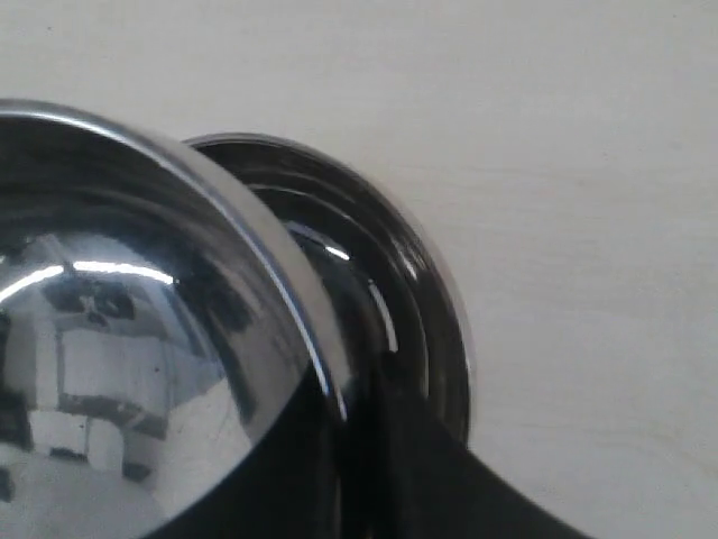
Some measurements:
lens-to-held bowl near column 125, row 372 distance ... 0.143 m
pixel column 471, row 136 distance from lens ... 0.201 m
pixel column 636, row 404 → the held bowl near column 125, row 372 length ... 0.155 m
deeper object, pixel column 44, row 458 vs pixel column 405, row 444 ... Pixel column 44, row 458
